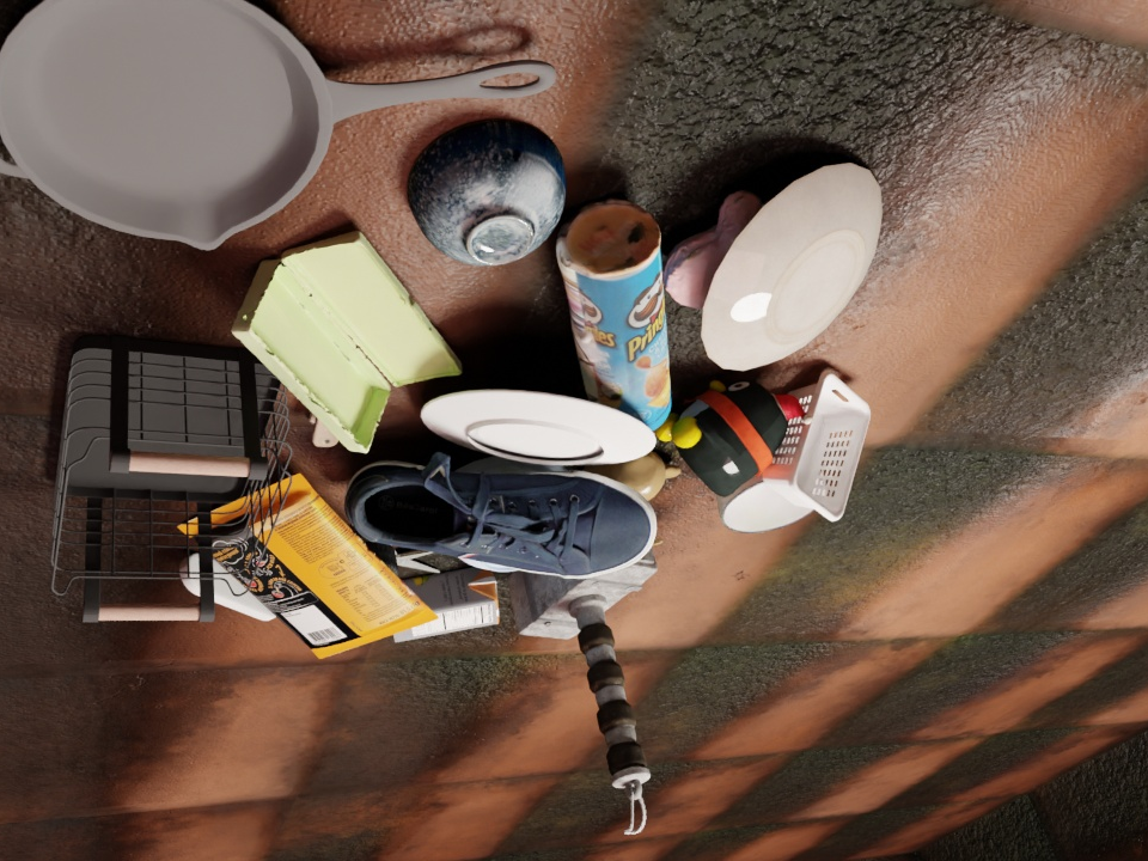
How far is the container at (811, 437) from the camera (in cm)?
106.7
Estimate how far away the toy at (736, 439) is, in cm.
104.1
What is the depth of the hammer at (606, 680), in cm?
115.1
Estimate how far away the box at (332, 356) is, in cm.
86.1
